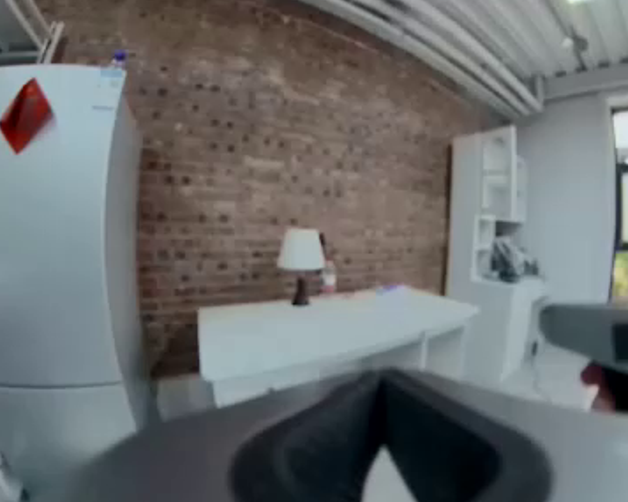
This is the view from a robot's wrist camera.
what depth is the spot at pixel <540, 182> at
Answer in m.
2.05 meters.
Could you work out the distance between the spot at pixel <540, 182> and the spot at pixel <390, 258>? Answer in m.
1.95 meters
Measure the spot at pixel <530, 62> to the spot at pixel <336, 20>, straight line. Answer in m.
About 2.01 meters.
How much is the distance from the spot at pixel <494, 162> to the spot at pixel <461, 224>? Answer in m.
The distance is about 0.54 meters.
does the spot at pixel <461, 224> sit closer to the lens than the spot at pixel <336, 20> does
Answer yes or no.
no
Depth reading at the spot at pixel <616, 226>? Answer in m.
It's 1.60 meters away.
How far into the scene is the spot at pixel <390, 258>, counting from the camera? Answer in m.
The camera is 1.75 meters from the spot at pixel <390, 258>.
What depth would a depth sensor at the camera report for the spot at pixel <494, 162>? Answer in m.
The camera is 1.59 meters from the spot at pixel <494, 162>.
